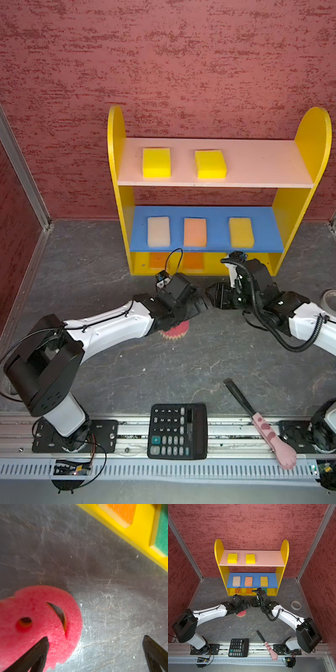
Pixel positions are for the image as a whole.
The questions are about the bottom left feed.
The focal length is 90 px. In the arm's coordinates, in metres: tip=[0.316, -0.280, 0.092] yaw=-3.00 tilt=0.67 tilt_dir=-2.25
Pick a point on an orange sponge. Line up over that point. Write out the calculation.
Orange sponge: pixel (122, 512)
Spot straight below the gripper: (78, 625)
Gap right in the picture ≈ 0.084 m
Gap up in the picture ≈ 0.174 m
Picture right, in the arm's axes = (cos(yaw), sin(yaw)) = (cos(-3.00), sin(-3.00)) = (-0.990, -0.141)
Picture up, in the arm's axes = (-sin(yaw), cos(yaw)) = (0.141, -0.990)
Move = gap right * picture right + gap up * picture up = 0.084 * (-0.990, -0.141) + 0.174 * (0.141, -0.990) = (-0.059, -0.184) m
Target = tip + move = (0.316, -0.280) + (-0.059, -0.184) = (0.257, -0.464) m
Distance to move = sqrt((-0.059)^2 + (-0.184)^2) = 0.193 m
Lined up before moving (within 0.02 m)? 0.193 >= 0.02, so no
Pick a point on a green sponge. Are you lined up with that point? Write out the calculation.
Green sponge: pixel (165, 531)
Spot straight below the gripper: (78, 625)
Gap right in the picture ≈ 0.230 m
Gap up in the picture ≈ 0.178 m
Picture right, in the arm's axes = (cos(yaw), sin(yaw)) = (cos(-3.00), sin(-3.00)) = (-0.990, -0.141)
Picture up, in the arm's axes = (-sin(yaw), cos(yaw)) = (0.141, -0.990)
Move = gap right * picture right + gap up * picture up = 0.230 * (-0.990, -0.141) + 0.178 * (0.141, -0.990) = (-0.203, -0.209) m
Target = tip + move = (0.316, -0.280) + (-0.203, -0.209) = (0.113, -0.489) m
Distance to move = sqrt((-0.203)^2 + (-0.209)^2) = 0.291 m
Lined up (within 0.02 m)? 0.291 >= 0.02, so no
